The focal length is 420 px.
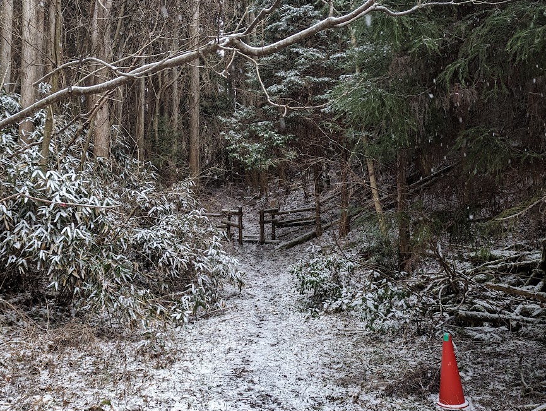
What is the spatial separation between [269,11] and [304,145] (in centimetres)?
1020

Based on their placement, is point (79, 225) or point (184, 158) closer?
point (79, 225)

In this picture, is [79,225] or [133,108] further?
[133,108]

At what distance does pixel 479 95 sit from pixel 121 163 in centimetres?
725

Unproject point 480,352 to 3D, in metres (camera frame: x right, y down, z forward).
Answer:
(2.55, 1.81, 5.11)

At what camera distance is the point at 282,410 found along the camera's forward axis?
404 centimetres

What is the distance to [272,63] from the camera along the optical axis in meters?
14.1

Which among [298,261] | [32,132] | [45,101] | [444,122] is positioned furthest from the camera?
[298,261]

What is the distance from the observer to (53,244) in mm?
5650

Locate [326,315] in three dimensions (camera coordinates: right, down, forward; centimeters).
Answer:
(93, 195, 734)

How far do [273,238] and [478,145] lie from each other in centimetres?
1126

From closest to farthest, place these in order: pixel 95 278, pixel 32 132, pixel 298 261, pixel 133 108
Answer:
1. pixel 95 278
2. pixel 32 132
3. pixel 298 261
4. pixel 133 108

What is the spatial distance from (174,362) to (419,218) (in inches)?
138

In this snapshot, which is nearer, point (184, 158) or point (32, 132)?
point (32, 132)

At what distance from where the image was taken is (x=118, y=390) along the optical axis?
4.31 m

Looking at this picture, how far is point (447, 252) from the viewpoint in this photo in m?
5.80

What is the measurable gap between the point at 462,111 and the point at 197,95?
11271 mm

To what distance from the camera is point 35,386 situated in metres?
4.22

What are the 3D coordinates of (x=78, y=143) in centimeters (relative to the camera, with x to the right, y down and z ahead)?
(-379, -120, 822)

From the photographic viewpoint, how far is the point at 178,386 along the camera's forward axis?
14.8 feet

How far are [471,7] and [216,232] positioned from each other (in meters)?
6.30

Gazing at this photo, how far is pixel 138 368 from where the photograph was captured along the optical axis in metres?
4.95

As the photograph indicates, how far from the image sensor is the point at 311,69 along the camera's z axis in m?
13.1
